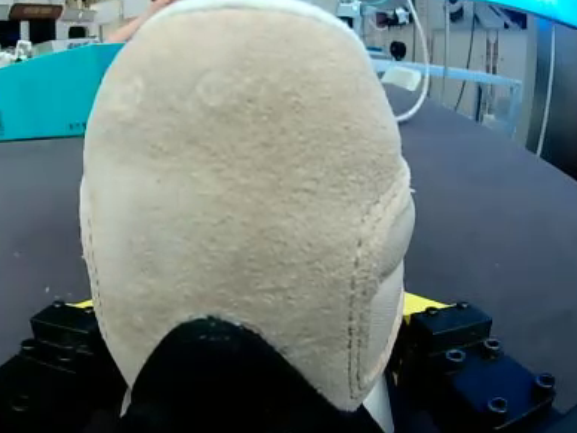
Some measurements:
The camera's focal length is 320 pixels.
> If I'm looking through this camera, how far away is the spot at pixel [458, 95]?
3.4 m.
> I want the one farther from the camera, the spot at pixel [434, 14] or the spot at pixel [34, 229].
The spot at pixel [434, 14].
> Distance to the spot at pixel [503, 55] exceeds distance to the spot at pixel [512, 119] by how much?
0.5 m.
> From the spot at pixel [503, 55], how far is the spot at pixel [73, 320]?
3.9 m.
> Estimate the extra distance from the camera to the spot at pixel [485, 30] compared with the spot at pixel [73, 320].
2.7 m.
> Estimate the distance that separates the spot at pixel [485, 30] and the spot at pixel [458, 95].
1.0 m.
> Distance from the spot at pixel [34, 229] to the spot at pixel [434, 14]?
4.9 m.
